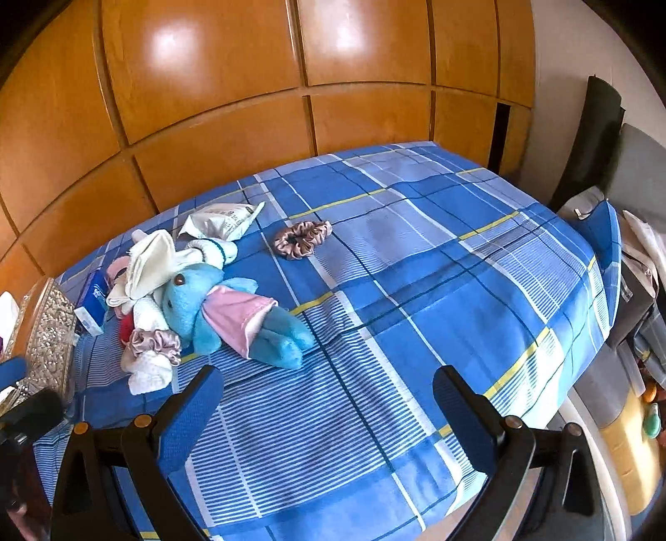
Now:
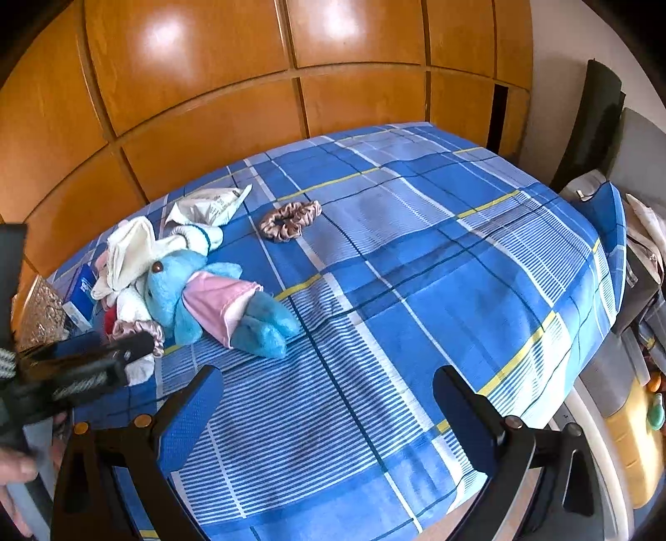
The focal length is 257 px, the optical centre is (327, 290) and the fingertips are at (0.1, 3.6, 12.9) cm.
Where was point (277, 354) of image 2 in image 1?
[293, 365]
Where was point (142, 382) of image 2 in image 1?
[159, 388]
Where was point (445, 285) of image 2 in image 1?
[448, 303]
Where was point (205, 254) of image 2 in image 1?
[220, 267]
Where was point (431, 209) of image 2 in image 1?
[435, 231]
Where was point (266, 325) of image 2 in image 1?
[285, 338]
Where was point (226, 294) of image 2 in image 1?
[247, 309]
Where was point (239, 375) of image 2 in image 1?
[256, 384]
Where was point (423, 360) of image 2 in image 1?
[427, 372]
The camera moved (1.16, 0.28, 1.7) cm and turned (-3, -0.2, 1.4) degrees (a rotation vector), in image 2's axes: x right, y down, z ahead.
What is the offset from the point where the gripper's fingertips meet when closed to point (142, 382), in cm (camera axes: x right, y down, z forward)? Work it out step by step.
In image 1: (159, 388)
Lens distortion: too large to triangulate
Estimated depth ≈ 15.7 cm
Right of the camera ≈ -14.9 cm
Down from the camera ≈ 7.4 cm
From the fingertips = (right, down, depth) - fingertips = (-14.9, 7.4, 15.7) - (0.1, 3.6, 12.9) = (-15.0, 3.8, 2.8) cm
Would closing now pinch that exact spot? no
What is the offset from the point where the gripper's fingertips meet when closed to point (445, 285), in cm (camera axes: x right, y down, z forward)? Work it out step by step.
In image 1: (448, 303)
Lens distortion: small
With the camera's turn undone = (448, 303) rotated by (3, 0.2, -1.4) degrees = (449, 287)
Shift in x = 449 - 445 = 4 px, too small to triangulate
Estimated depth ≈ 20.6 cm
Right of the camera ≈ 10.3 cm
Down from the camera ≈ -0.5 cm
From the fingertips = (right, down, depth) - fingertips = (10.3, -0.5, 20.6) - (0.1, 3.6, 12.9) = (10.2, -4.1, 7.7) cm
Would closing now pinch that exact spot? no
